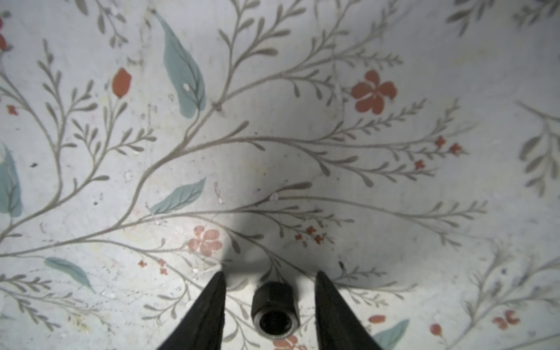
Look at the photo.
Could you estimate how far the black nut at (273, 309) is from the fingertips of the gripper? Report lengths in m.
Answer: The gap is 0.011 metres.
